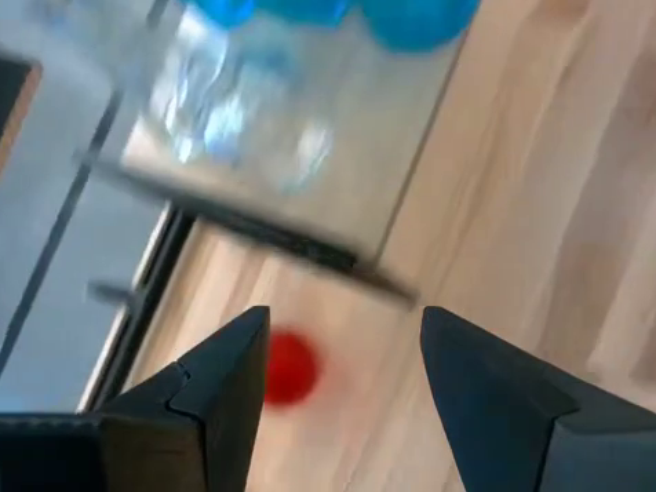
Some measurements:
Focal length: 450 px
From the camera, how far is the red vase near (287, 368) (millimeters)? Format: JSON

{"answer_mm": 372}

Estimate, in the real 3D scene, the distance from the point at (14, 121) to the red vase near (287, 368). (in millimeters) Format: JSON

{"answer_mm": 2259}

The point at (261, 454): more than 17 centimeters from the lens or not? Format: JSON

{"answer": true}

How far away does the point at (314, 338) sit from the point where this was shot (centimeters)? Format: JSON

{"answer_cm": 38.3}

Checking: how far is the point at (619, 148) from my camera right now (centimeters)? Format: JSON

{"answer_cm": 33.2}

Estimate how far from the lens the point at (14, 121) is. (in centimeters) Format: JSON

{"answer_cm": 199.5}

